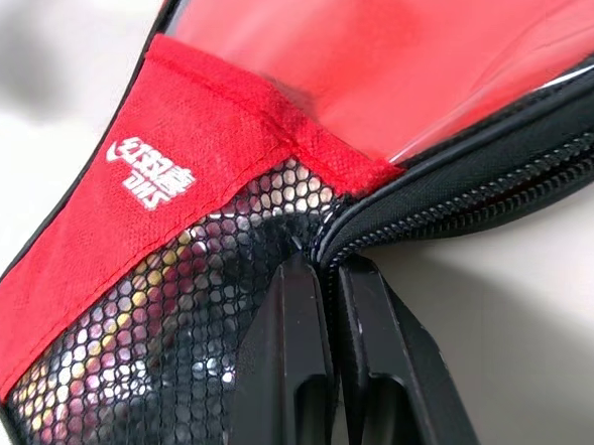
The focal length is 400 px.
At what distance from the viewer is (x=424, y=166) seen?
0.075m

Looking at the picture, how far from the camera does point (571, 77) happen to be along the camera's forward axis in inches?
2.67

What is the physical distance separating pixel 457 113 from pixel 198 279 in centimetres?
7.1

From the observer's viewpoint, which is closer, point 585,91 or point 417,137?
point 585,91

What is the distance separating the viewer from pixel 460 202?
76 millimetres

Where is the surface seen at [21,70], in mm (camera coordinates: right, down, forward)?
(-155, -85, 216)

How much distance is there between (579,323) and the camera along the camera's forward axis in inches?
3.28

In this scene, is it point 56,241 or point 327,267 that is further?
point 56,241

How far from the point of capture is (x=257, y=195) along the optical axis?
0.097 m

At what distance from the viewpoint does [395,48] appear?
0.098 meters

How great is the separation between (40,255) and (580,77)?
0.146 m

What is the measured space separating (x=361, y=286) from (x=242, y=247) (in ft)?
0.112

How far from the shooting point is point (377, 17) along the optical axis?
103 millimetres

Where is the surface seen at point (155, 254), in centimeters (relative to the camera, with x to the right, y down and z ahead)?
(-3.7, 0.8, 10.2)

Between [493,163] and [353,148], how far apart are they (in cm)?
3.0

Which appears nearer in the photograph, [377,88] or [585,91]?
[585,91]

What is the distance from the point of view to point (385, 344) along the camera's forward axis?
6.4cm

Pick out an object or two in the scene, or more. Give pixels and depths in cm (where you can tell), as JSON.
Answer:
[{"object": "mesh pocket", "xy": [166, 372]}, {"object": "zip", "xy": [490, 199], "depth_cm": 7.8}]
